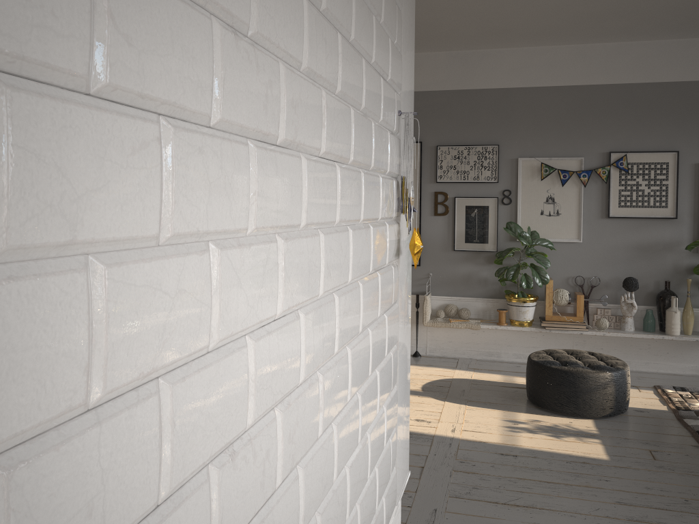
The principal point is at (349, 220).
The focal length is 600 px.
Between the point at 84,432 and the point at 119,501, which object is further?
the point at 119,501

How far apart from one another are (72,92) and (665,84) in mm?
5951

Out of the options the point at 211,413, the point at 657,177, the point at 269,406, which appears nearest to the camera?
the point at 211,413

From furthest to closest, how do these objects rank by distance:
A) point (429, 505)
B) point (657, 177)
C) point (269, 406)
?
point (657, 177)
point (429, 505)
point (269, 406)

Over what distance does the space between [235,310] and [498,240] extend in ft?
17.6

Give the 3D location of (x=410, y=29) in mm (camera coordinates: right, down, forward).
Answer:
(190, -594, 1875)

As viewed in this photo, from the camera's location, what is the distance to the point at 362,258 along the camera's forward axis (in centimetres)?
129

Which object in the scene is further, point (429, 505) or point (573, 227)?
point (573, 227)

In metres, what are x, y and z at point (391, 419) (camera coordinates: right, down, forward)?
(0.12, 0.55, 1.66)

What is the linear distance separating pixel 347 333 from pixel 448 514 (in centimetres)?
215

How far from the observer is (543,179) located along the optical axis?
5651 millimetres

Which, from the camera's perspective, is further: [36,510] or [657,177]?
[657,177]

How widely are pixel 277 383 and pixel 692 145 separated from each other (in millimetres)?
5618

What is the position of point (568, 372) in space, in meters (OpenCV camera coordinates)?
(1.54, 1.07, 4.25)

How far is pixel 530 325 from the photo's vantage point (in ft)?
18.1

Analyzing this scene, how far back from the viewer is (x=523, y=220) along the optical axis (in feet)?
18.8

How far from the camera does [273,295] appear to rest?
2.62ft

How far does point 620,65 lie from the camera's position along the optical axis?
18.1ft

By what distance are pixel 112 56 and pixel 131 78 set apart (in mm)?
29

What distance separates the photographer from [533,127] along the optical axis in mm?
5722

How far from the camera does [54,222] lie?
412 millimetres

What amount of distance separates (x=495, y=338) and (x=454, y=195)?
4.72 feet

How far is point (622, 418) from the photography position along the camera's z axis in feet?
14.0
